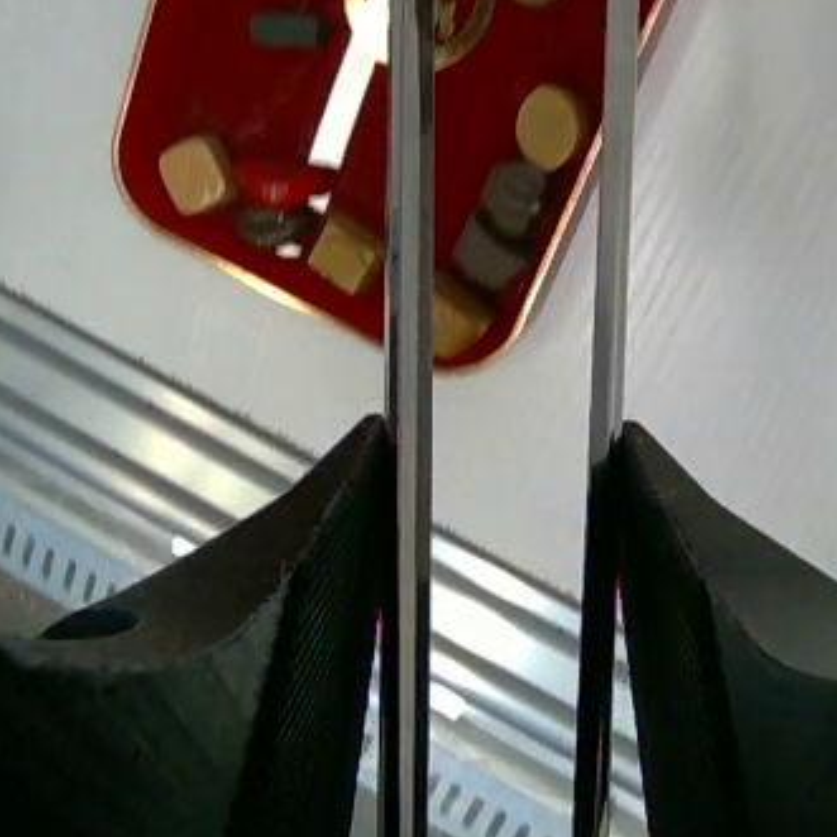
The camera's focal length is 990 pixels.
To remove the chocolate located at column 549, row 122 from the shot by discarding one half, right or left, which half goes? Right.
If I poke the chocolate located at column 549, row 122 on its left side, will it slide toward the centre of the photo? No.
